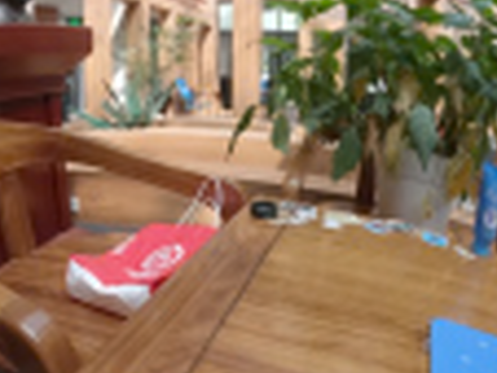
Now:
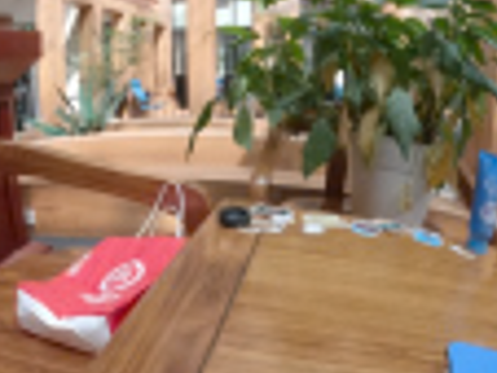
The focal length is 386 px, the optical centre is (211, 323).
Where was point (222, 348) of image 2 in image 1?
[243, 304]
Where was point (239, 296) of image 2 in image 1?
[261, 270]
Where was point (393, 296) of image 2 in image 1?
[392, 280]
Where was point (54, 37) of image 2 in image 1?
[102, 31]
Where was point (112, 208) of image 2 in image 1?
[153, 200]
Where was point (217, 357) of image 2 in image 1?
[238, 310]
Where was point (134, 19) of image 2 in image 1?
[180, 18]
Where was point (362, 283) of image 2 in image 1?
[367, 268]
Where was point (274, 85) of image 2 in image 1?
[310, 94]
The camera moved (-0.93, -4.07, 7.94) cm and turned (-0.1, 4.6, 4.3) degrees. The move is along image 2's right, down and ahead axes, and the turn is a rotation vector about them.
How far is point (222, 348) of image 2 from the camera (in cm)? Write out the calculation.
Same point in image 1: (243, 304)
Lens distortion: small
With the camera's turn undone = (243, 304) rotated by (0.1, -4.6, -4.3) degrees = (210, 302)
Shift in y = 302 - 348 = -46 px
Pixels from centre = 302 - 323 = -21 px
Depth = (focal length * move down - pixels from centre * move ahead) / shift = (386 * (-4.07) - (-21) * 7.94) / (-46) = (-1571.02 - (-166.74)) / (-46) = -1404.28 / (-46) = 30.5 cm
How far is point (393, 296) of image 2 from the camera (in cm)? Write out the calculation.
Same point in image 1: (392, 280)
Lens distortion: too large to triangulate
Estimated depth ~ 37.3 cm
